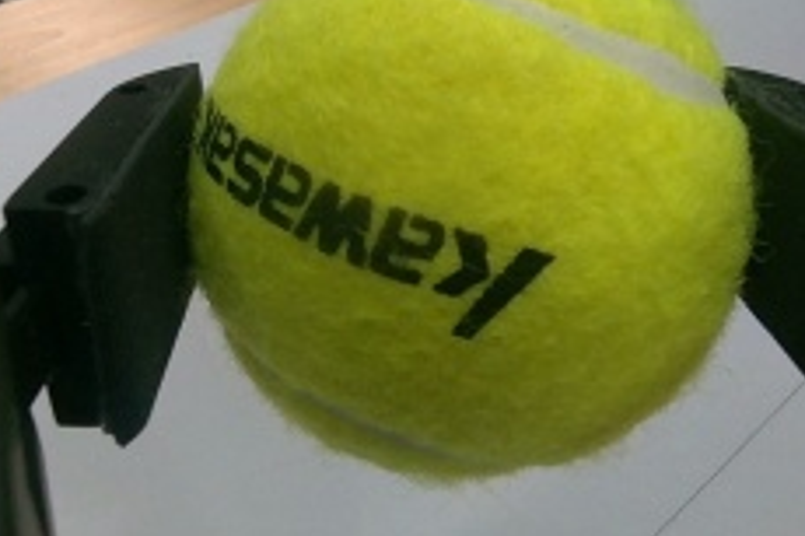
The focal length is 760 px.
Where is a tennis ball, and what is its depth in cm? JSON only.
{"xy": [474, 211], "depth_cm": 7.9}
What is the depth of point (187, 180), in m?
0.100
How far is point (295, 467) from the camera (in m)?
0.233
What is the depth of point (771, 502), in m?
0.239
